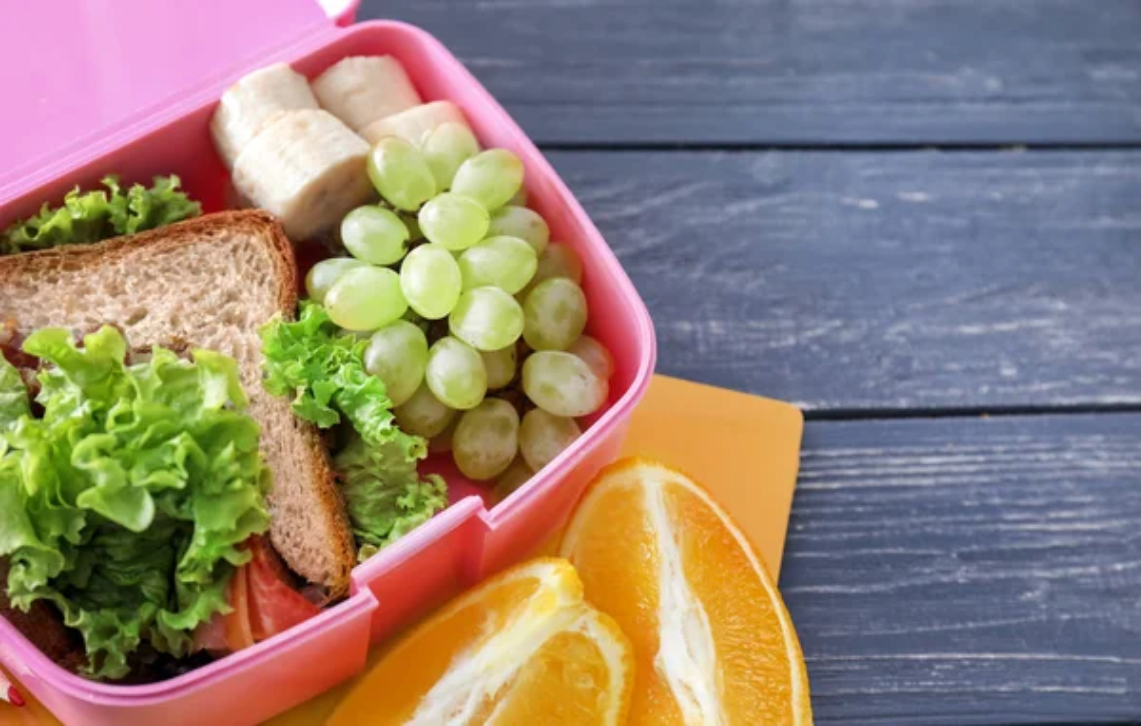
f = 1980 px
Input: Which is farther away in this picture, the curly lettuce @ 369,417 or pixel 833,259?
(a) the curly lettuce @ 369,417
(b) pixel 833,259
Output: b
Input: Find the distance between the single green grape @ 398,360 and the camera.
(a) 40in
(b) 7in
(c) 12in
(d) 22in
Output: d
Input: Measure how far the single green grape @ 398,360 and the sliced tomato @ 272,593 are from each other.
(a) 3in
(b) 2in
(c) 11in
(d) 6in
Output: a
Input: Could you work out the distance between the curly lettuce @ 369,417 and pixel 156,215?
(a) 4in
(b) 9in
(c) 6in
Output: a
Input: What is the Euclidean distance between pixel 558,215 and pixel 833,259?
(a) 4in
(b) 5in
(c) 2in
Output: b
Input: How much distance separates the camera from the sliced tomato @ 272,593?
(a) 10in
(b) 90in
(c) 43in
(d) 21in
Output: d
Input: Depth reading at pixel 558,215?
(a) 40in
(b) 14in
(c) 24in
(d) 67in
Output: c
